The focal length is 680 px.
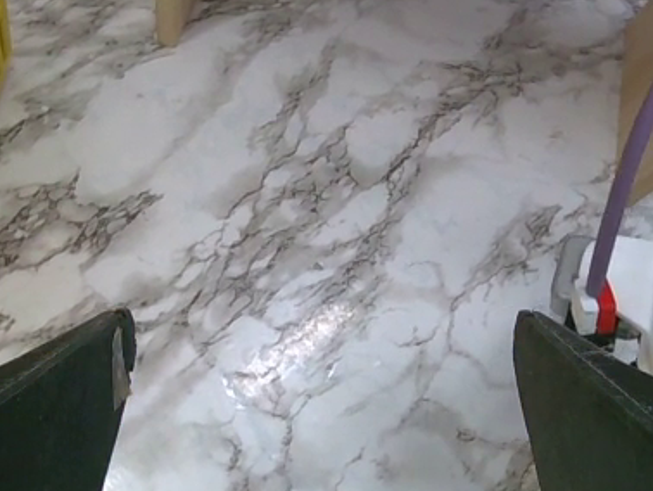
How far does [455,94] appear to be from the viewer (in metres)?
0.560

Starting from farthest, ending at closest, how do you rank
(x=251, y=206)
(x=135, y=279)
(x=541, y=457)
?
1. (x=251, y=206)
2. (x=135, y=279)
3. (x=541, y=457)

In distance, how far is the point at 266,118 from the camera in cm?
51.3

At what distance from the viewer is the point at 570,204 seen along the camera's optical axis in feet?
1.776

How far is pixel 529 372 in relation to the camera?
136 millimetres

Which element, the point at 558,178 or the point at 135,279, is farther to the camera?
the point at 558,178

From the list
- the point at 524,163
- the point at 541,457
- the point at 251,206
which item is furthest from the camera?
the point at 524,163

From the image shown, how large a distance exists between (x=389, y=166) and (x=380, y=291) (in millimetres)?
102

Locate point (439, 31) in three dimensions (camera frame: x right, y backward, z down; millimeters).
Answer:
(98, -583, -185)

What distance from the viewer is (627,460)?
88 millimetres

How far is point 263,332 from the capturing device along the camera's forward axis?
0.450 m

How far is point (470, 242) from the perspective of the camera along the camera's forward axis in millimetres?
508

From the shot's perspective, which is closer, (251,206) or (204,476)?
(204,476)

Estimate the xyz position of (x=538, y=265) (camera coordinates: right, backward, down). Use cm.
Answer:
(16.2, -51.3, 1.5)

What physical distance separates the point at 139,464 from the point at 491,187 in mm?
324

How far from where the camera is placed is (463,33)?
1.928 ft

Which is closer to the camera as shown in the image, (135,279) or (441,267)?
(135,279)

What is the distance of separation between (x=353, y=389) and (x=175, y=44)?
11.44 inches

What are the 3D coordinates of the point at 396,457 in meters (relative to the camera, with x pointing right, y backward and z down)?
(0.045, -0.437, 0.137)

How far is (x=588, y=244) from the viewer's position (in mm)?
319

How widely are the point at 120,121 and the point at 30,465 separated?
16.31 inches

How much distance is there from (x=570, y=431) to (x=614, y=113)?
54.6cm

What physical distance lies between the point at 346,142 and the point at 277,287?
13.1 cm
